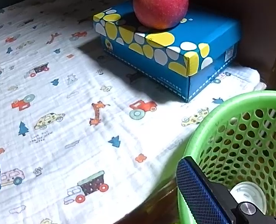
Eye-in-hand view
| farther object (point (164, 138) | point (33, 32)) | point (33, 32) |
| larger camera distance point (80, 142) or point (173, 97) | point (173, 97) |
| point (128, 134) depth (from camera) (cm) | 31.9 |
